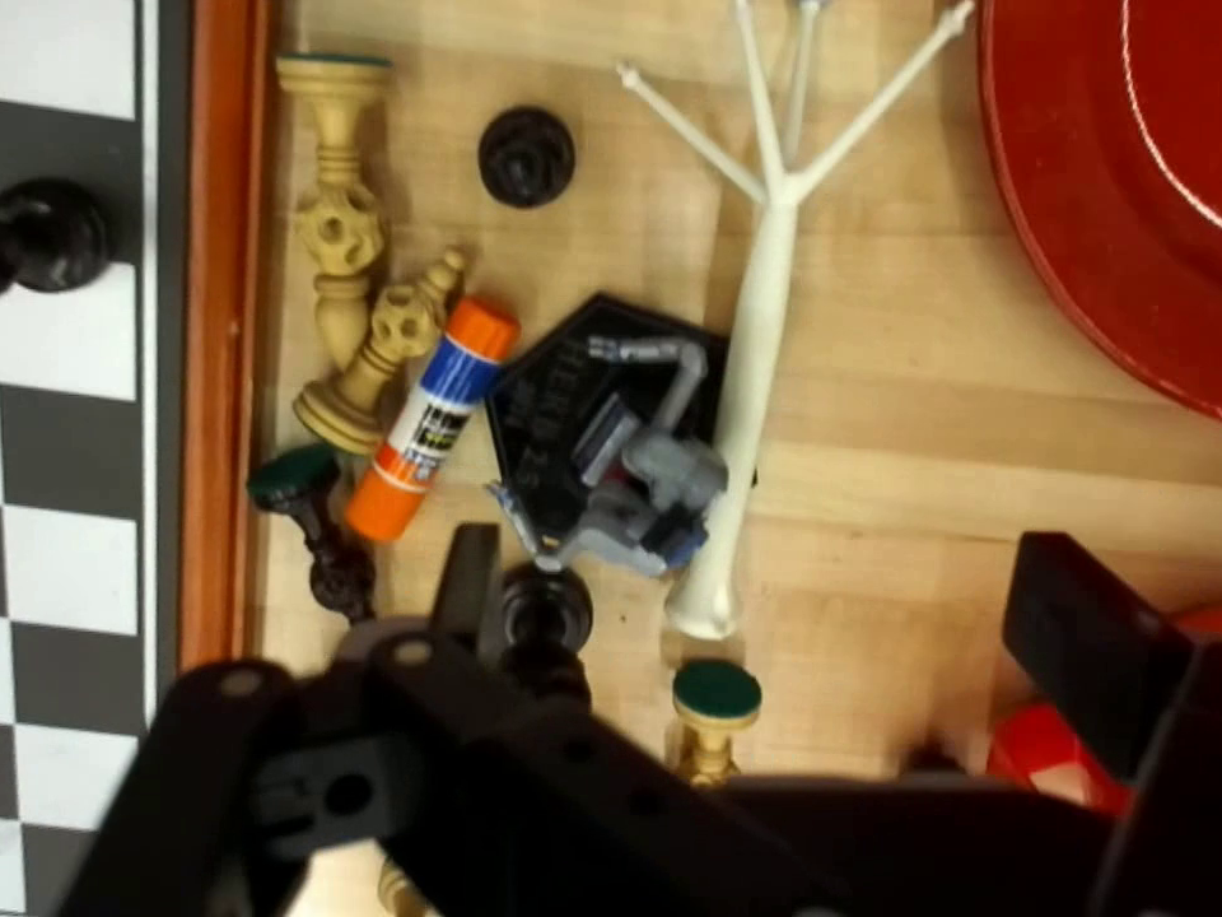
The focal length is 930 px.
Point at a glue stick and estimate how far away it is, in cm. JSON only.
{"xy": [432, 420], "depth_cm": 27.6}
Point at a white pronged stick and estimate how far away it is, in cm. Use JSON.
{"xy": [755, 369], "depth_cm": 26.2}
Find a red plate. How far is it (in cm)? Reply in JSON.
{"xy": [1174, 280], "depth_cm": 27.5}
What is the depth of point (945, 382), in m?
0.298
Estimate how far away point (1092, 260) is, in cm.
26.7
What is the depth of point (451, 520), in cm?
30.8
